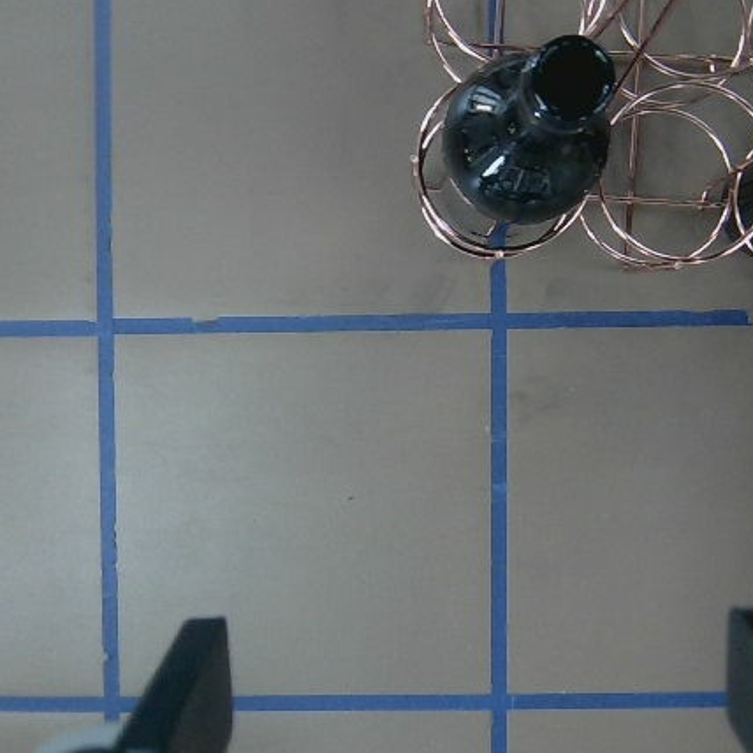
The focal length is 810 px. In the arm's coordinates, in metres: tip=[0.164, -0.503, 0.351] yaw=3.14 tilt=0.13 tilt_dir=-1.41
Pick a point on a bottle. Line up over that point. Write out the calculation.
Bottle: at (555, 124)
Spot straight below the gripper: (447, 445)
Offset right in the image: about 0.032 m
Offset up in the image: about 0.126 m
Image right, in the arm's axes = (cos(yaw), sin(yaw)) = (cos(3.14), sin(3.14)) = (-1.000, 0.002)
Image up, in the arm's axes = (-sin(yaw), cos(yaw)) = (-0.002, -1.000)
Move = offset right * image right + offset up * image up = 0.032 * (-1.000, 0.002) + 0.126 * (-0.002, -1.000) = (-0.032, -0.126) m
Target = tip + move = (0.164, -0.503) + (-0.032, -0.126) = (0.132, -0.629) m
Distance to move = sqrt((-0.032)^2 + (-0.126)^2) = 0.130 m
Lined up before moving (within 0.02 m)? 0.130 >= 0.02, so no
